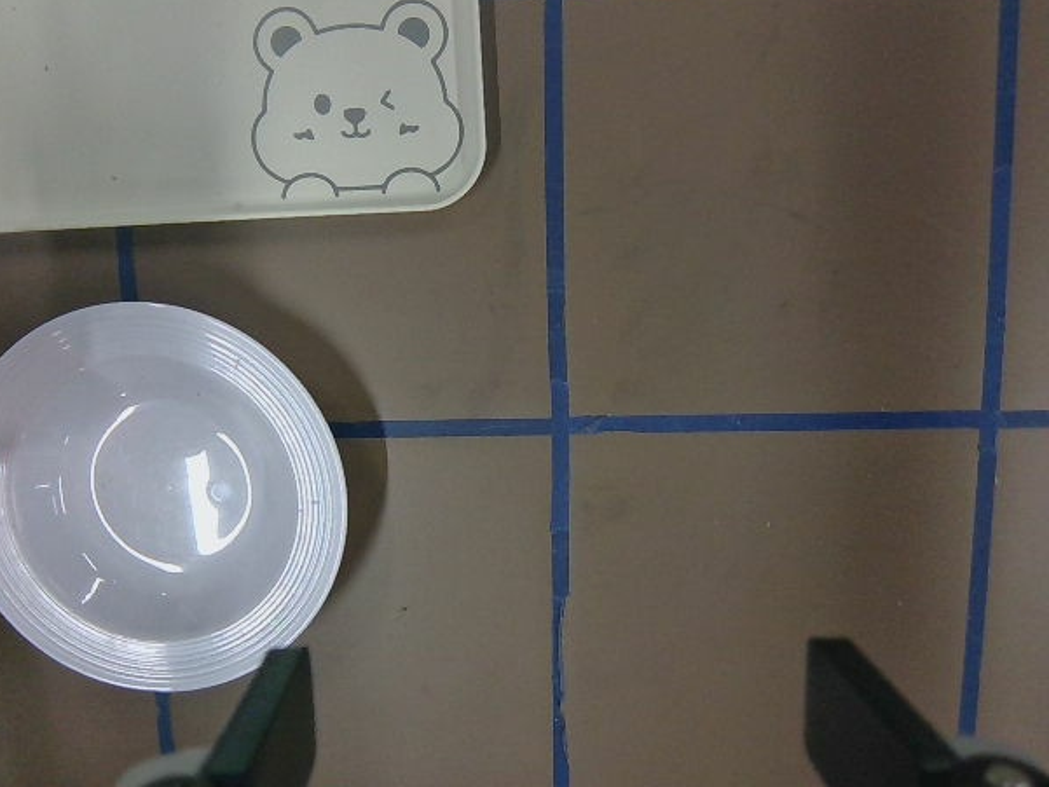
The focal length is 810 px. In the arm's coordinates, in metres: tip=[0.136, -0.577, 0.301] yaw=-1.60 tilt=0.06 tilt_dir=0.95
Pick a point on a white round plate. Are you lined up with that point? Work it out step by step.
White round plate: pixel (154, 533)
Going straight down, the gripper lands at: (545, 428)
Error right in the picture: about -0.230 m
Error up in the picture: about -0.058 m
Picture right, in the arm's axes = (cos(yaw), sin(yaw)) = (cos(-1.60), sin(-1.60)) = (-0.029, -1.000)
Picture up, in the arm's axes = (-sin(yaw), cos(yaw)) = (1.000, -0.029)
Move = error right * picture right + error up * picture up = -0.230 * (-0.029, -1.000) + (-0.058) * (1.000, -0.029) = (-0.051, 0.232) m
New position = tip + move = (0.136, -0.577) + (-0.051, 0.232) = (0.085, -0.345) m
Length of the move = sqrt((-0.051)^2 + 0.232^2) = 0.238 m
Lined up (within 0.02 m)? 0.238 >= 0.02, so no
